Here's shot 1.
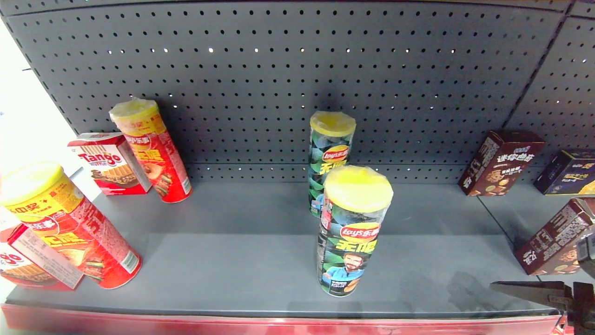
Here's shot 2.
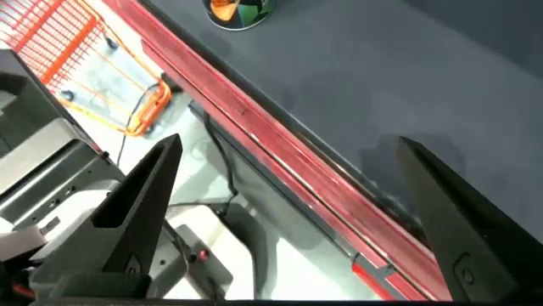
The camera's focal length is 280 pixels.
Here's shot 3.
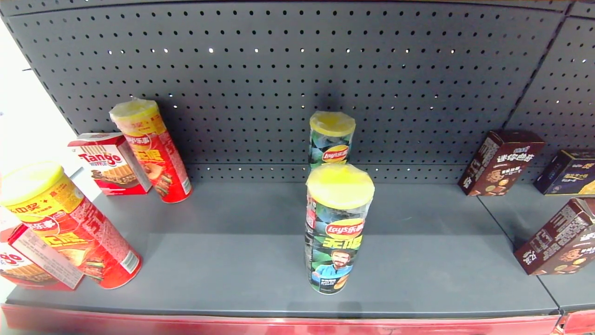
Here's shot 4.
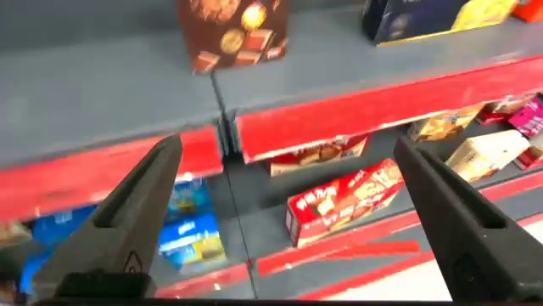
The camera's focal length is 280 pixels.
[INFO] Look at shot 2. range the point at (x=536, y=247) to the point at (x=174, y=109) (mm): 1436
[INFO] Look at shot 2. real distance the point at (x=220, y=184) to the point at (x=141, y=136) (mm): 495
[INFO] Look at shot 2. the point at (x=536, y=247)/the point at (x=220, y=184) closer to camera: point at (x=536, y=247)
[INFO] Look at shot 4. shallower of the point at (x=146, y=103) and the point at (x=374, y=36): point at (x=146, y=103)
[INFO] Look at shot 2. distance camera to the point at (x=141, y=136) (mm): 1365
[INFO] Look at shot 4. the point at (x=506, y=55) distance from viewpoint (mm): 271
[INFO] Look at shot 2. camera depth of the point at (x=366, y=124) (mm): 227
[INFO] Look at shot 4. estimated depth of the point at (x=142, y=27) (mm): 309
